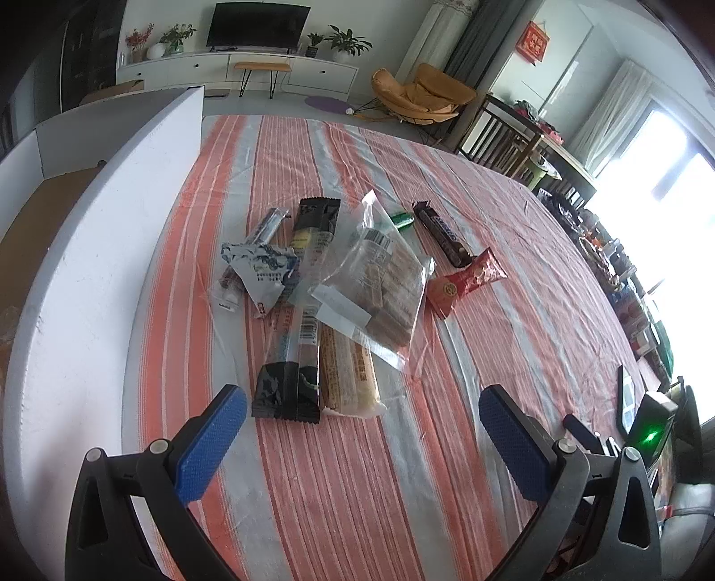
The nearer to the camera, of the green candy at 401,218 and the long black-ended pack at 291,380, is the long black-ended pack.
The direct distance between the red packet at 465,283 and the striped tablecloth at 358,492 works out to 8 inches.
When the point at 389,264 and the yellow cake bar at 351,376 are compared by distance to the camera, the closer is the yellow cake bar at 351,376.
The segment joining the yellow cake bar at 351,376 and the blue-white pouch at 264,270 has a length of 4 inches.
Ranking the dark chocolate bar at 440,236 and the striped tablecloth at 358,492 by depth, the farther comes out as the dark chocolate bar.
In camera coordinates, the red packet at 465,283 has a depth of 10 inches.
